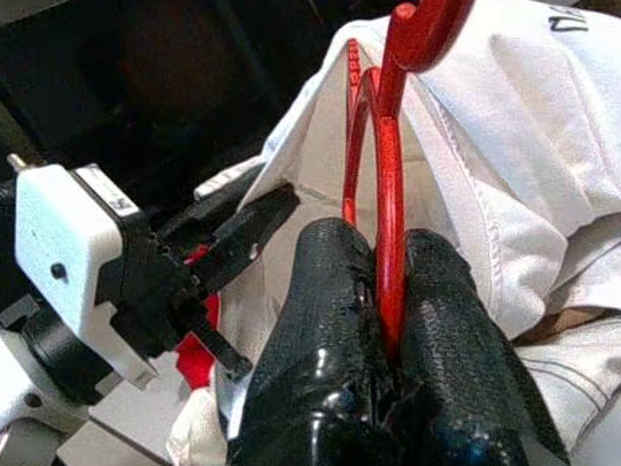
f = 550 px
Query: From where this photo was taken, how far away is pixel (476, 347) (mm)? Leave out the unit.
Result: 64
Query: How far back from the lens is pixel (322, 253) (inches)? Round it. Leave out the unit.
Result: 3
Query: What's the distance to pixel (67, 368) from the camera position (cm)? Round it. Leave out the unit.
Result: 22
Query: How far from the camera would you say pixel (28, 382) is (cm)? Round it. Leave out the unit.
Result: 21
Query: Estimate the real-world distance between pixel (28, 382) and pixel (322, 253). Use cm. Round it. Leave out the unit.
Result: 18
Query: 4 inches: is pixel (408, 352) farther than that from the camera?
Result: Nope
